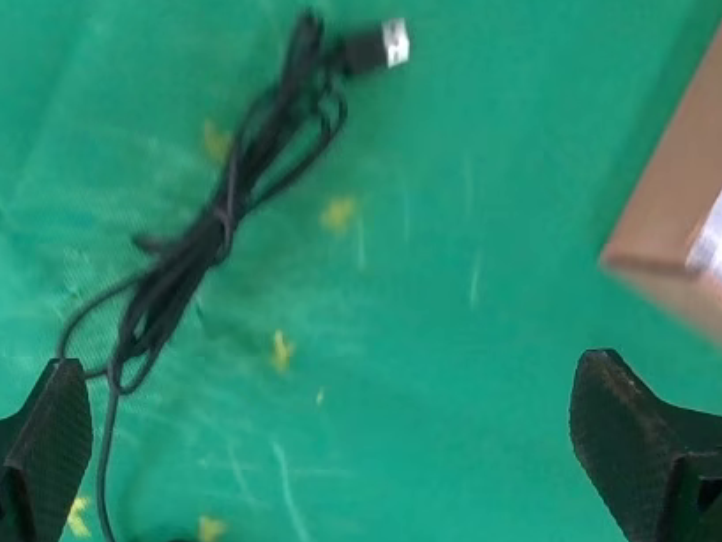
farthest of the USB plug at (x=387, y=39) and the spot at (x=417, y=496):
the spot at (x=417, y=496)
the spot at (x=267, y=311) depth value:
29.9 centimeters
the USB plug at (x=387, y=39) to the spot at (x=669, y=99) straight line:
15.7 centimeters
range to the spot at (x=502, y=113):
33.3 centimeters
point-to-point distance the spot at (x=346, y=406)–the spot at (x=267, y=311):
5.6 centimeters
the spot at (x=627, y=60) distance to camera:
35.8 centimeters
